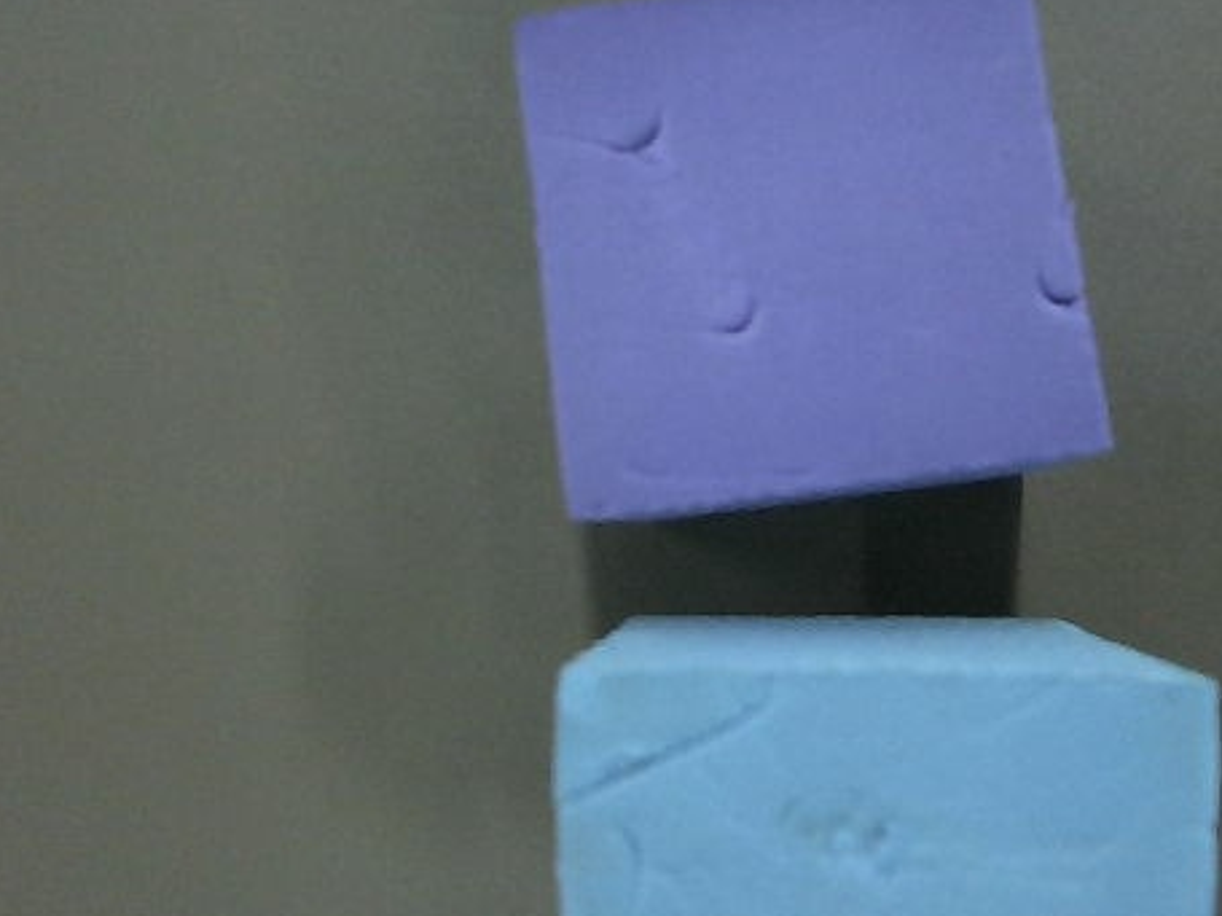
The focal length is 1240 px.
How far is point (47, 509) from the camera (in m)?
0.203
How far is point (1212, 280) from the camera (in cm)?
19.8
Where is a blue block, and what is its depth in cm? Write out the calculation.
Location: (884, 807)
Edges: (557, 819), (1217, 819)
Apparent span = 1217 − 557 = 660 px
True span ≈ 6.4 cm
Depth = focal length × true span / apparent span = 1240 × 6.4 / 660 = 12.0 cm
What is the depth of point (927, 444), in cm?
13.8
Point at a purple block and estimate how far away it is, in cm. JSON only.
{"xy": [807, 267], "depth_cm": 14.1}
